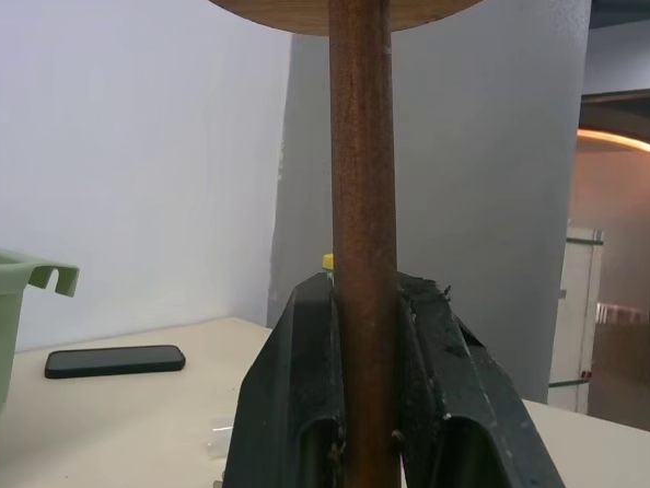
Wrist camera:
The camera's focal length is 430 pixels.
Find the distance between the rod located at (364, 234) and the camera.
7.6 cm
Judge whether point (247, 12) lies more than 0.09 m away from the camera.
yes
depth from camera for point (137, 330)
62.7 cm
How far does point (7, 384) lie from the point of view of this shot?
23.6 cm
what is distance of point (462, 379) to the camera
6.1 cm
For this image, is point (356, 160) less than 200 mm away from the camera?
yes
